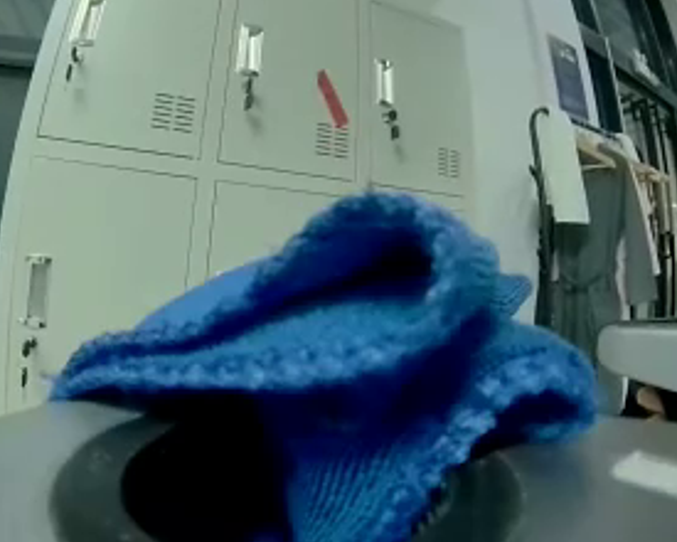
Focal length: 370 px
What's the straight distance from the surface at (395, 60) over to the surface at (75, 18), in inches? 24.6in
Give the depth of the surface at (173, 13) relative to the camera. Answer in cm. 48.4cm
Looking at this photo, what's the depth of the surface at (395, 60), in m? 0.704m
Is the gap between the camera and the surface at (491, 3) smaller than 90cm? Nope
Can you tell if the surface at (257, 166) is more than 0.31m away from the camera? Yep
